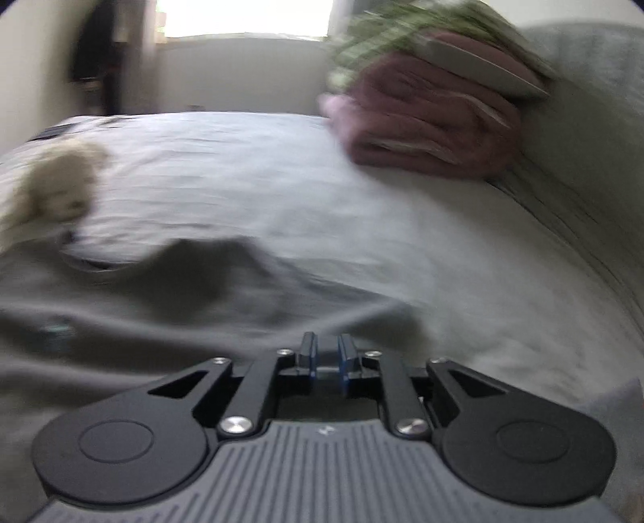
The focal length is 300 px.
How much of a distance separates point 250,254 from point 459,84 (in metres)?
0.708

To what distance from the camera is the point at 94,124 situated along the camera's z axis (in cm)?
98.8

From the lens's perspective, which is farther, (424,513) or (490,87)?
(490,87)

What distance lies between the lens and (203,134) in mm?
803

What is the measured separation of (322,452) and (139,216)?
44.9 cm

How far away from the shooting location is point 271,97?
201.1 cm

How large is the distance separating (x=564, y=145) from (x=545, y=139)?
0.073 meters

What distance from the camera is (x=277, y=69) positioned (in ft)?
6.201

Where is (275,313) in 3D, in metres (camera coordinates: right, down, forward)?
(-0.045, 0.043, 0.275)

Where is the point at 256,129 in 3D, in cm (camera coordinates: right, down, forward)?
(-22.4, -45.5, 90.1)

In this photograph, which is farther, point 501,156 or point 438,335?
point 501,156

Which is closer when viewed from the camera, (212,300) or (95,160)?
(212,300)

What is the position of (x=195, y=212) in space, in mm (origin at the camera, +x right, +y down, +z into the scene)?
(-193, -81, 412)

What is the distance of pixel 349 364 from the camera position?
0.099m

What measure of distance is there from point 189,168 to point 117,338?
1.544 feet

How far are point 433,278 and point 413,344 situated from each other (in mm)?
115

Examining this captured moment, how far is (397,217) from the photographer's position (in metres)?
0.469

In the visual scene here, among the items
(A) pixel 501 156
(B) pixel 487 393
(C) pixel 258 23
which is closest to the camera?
(B) pixel 487 393

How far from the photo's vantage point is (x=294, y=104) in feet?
6.714

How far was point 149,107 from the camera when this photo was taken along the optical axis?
185.1 cm

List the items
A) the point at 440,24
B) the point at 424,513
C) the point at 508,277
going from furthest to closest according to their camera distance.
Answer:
the point at 440,24 > the point at 508,277 > the point at 424,513

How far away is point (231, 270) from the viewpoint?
0.949 feet

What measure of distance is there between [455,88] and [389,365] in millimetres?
801
